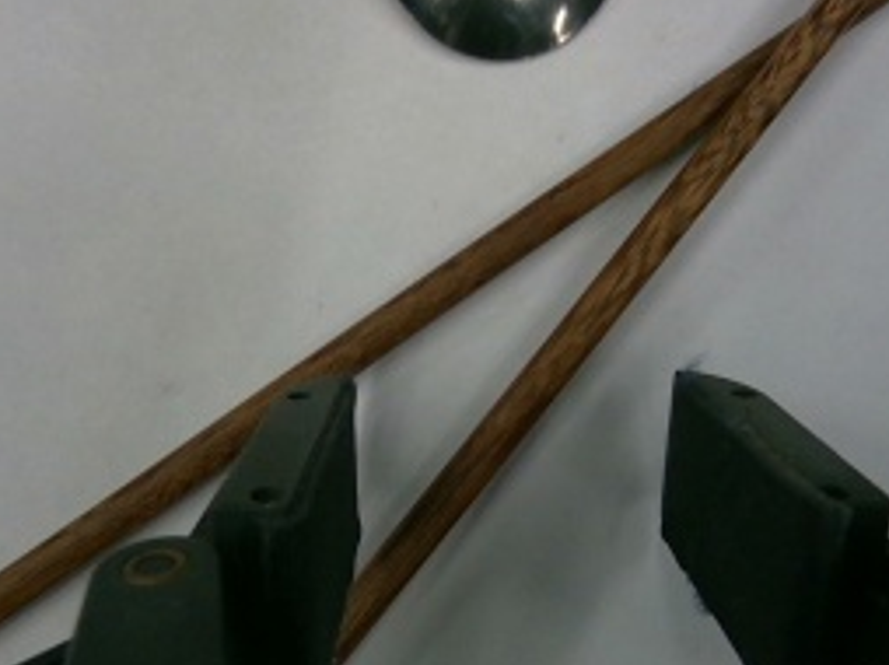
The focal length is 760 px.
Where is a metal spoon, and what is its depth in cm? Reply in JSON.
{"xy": [505, 8], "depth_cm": 11.1}
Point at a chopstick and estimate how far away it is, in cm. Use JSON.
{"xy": [834, 15], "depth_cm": 10.5}
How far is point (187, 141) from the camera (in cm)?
11.6
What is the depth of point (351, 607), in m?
0.115
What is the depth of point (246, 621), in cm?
6.8
